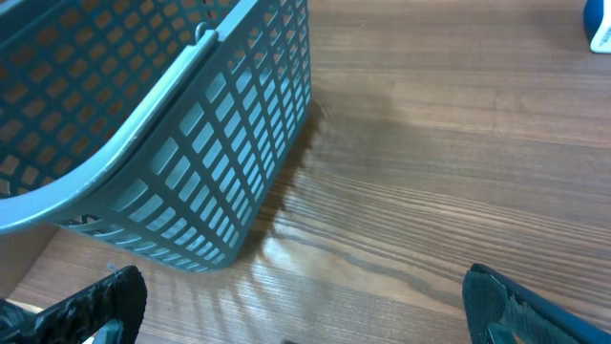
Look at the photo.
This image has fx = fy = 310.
Align with the basket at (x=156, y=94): left or right?
a. left
b. right
a.
camera image wise should i go up or down to be aiming at the basket
a. up
b. down
a.
How far ahead along the tool axis is the basket from the TCP?
a. 5 inches
b. 3 inches
a.
